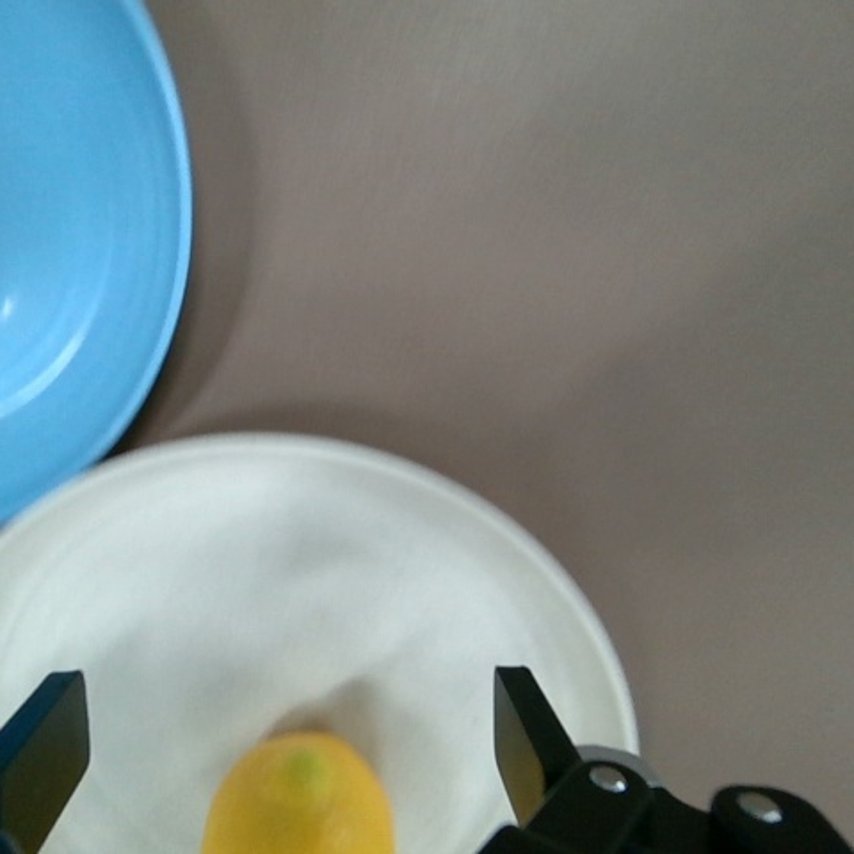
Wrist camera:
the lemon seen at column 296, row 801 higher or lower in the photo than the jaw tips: Lower.
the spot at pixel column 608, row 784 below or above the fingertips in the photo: Below.
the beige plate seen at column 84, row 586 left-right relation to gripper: Left.
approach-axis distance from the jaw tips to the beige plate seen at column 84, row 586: 6.0 centimeters.
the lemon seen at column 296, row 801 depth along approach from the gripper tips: 3.4 centimeters.
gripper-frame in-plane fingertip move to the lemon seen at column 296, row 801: 0.1 centimeters to the left and 5.5 centimeters down.
